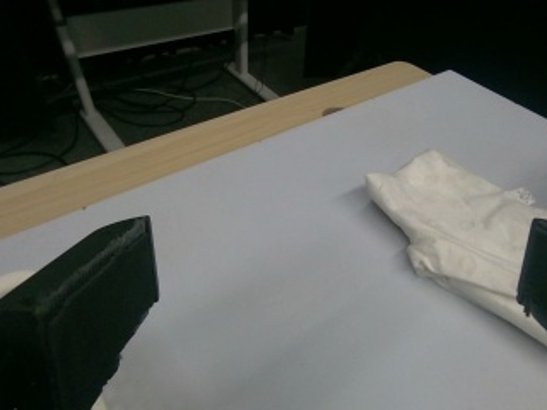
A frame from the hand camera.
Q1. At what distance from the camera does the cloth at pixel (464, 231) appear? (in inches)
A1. 13.3 in

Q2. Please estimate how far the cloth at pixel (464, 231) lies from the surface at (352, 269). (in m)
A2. 0.116 m

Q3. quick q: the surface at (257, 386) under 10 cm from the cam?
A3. nope

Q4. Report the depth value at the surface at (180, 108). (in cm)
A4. 169.7 cm

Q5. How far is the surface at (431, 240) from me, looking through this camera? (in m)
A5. 0.313 m

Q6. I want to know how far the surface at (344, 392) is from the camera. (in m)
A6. 0.255 m

